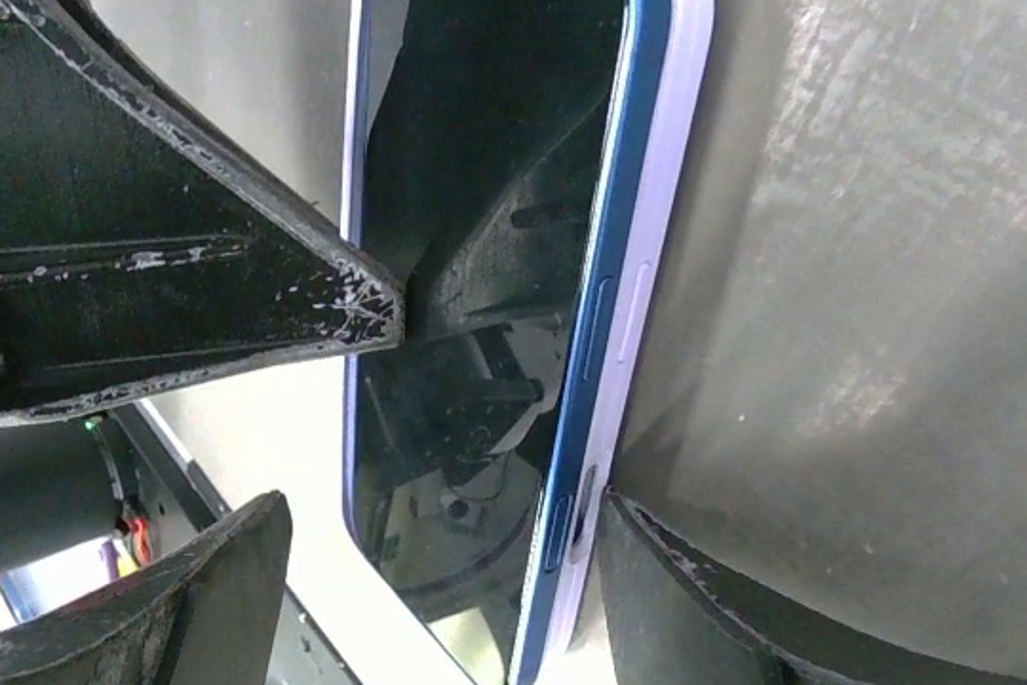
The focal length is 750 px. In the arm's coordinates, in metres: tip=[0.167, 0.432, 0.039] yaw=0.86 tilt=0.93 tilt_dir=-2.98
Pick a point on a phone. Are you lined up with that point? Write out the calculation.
Phone: pixel (523, 77)
Where the gripper would land if lowered straight down: (479, 493)
Error right in the image: about 0.014 m
Error up in the image: about 0.079 m
Image right, in the arm's axes = (cos(yaw), sin(yaw)) = (cos(0.86), sin(0.86)) = (0.652, 0.758)
Image up, in the arm's axes = (-sin(yaw), cos(yaw)) = (-0.758, 0.652)
Move = error right * image right + error up * image up = 0.014 * (0.652, 0.758) + 0.079 * (-0.758, 0.652) = (-0.051, 0.062) m
Target = tip + move = (0.167, 0.432) + (-0.051, 0.062) = (0.116, 0.494) m
Distance to move = sqrt((-0.051)^2 + 0.062^2) = 0.080 m
Lined up (within 0.02 m)? 0.080 >= 0.02, so no
